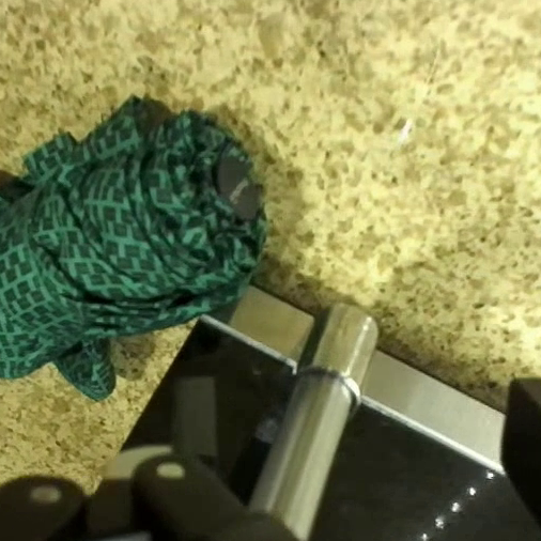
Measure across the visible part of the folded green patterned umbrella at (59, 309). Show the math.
True size ≈ 9.6 cm
Opposite edges: (6, 179), (96, 399)
Apparent size = √((96 − 6)² + (399 − 179)²) = 238 px
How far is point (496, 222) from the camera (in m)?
0.256
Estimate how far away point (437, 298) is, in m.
0.281
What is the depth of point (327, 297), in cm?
29.7
